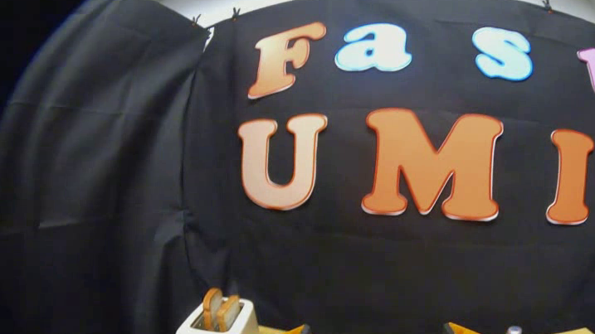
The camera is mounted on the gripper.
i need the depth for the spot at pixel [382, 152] about 67.6 centimetres
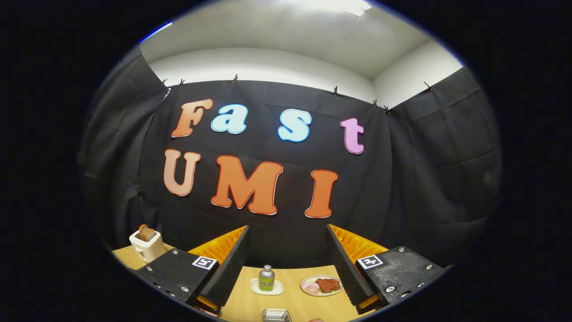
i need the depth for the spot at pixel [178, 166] about 68.8 centimetres
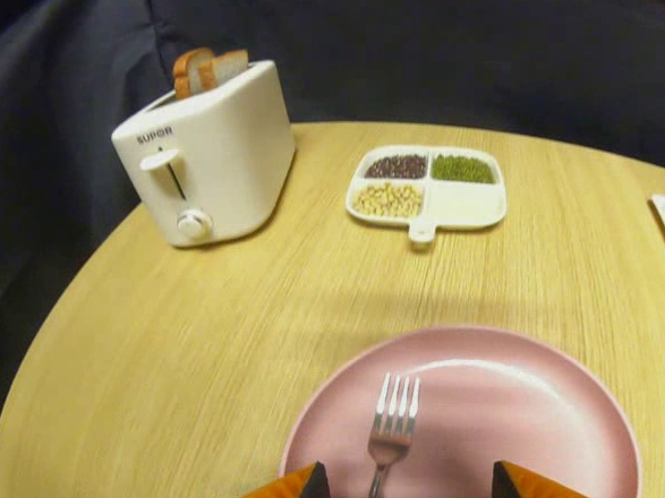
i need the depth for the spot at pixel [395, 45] about 53.6 centimetres
